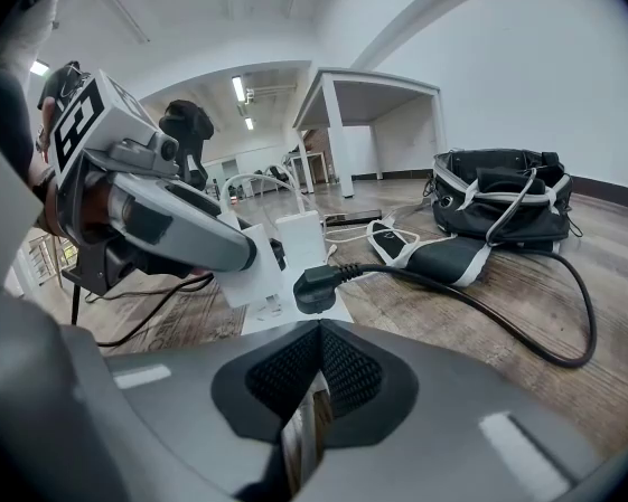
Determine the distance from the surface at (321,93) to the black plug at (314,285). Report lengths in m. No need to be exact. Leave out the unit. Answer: 1.2
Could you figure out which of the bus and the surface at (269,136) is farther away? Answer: No bus in view
